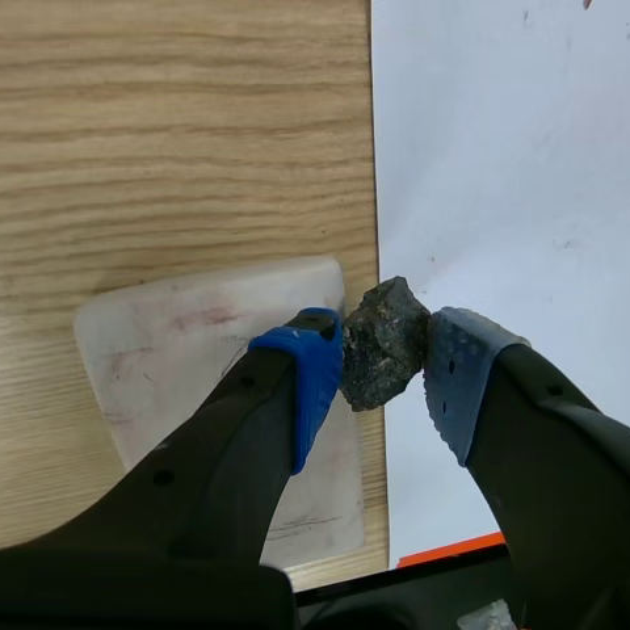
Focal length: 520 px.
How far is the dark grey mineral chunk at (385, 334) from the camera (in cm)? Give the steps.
True size ≈ 3.3 cm
Endpoints: (382, 403), (388, 281)
Apparent size = √((388 - 382)² + (403 - 281)²) = 122 px
Distance = focal length × true size / apparent size = 520 × 3.3 / 122 = 14.1 cm
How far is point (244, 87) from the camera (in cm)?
10.6
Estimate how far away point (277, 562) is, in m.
0.155
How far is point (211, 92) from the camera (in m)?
0.105
